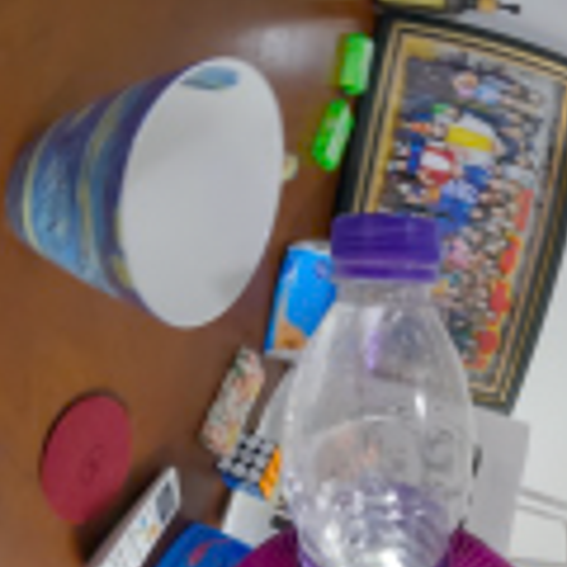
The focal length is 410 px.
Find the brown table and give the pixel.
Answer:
(59,30)

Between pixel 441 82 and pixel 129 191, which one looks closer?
pixel 129 191

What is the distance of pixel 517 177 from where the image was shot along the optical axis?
1.727ft

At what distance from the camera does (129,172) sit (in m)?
0.101

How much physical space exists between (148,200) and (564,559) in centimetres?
107.2

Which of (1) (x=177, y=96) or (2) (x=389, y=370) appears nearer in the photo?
(2) (x=389, y=370)

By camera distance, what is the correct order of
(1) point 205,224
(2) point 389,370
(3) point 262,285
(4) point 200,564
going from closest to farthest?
(2) point 389,370 → (1) point 205,224 → (4) point 200,564 → (3) point 262,285

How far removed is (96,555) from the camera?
0.220m

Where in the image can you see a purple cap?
[389, 252]

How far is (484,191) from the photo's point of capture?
543 mm

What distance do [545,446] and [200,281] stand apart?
76.5cm

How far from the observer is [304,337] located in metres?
0.481

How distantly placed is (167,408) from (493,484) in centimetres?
39.1

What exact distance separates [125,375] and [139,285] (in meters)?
0.174

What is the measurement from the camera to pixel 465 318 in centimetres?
59.0

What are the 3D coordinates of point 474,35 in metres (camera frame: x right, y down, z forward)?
(0.247, -0.389, 0.482)

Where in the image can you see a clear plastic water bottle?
(380, 479)

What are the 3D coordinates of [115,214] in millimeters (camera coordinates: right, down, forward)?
(-46, -20, 104)

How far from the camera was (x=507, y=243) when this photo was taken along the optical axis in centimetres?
55.1

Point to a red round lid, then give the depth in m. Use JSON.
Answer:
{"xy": [96, 446], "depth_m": 0.240}

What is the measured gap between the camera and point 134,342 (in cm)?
27.2
